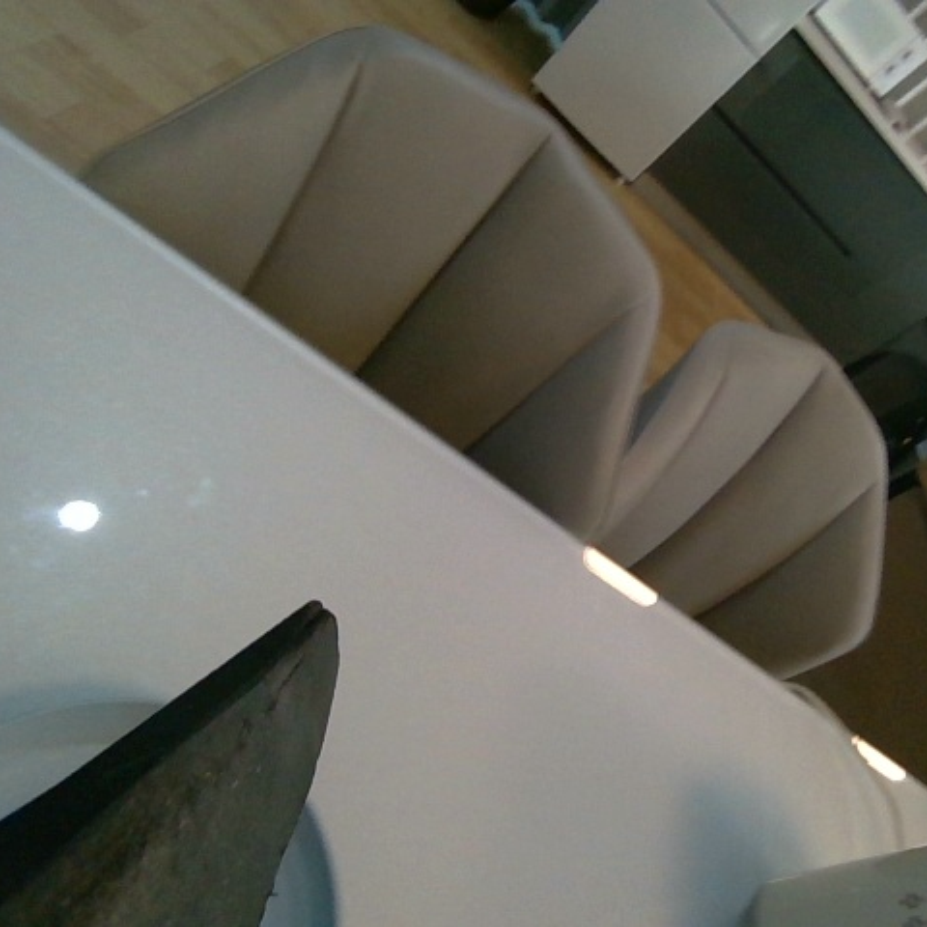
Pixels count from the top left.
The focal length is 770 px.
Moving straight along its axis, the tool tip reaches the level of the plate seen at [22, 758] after 142 mm.
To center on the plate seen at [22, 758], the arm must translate left.
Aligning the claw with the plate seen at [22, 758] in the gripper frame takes 244 mm to the left and 195 mm down.
